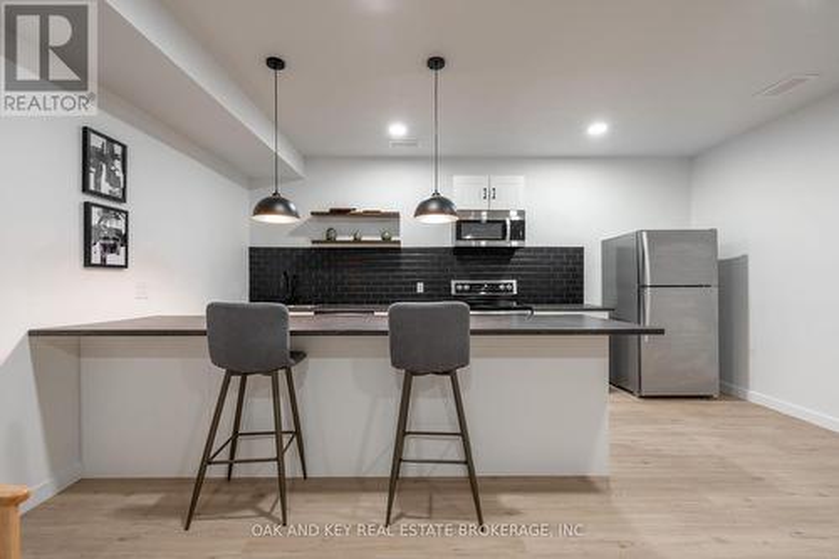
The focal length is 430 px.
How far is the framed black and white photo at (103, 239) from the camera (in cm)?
253.9
